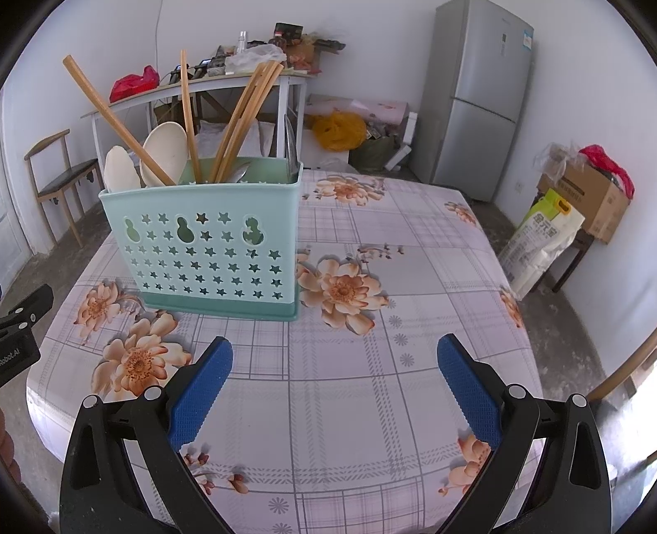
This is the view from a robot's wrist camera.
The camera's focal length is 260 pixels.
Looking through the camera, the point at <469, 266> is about 0.351 meters away.
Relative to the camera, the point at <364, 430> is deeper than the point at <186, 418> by 0.112 meters.
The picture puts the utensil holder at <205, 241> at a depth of 0.189 meters.
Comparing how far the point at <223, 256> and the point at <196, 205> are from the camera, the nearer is the point at <196, 205>.
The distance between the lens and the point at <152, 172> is 0.156 meters.
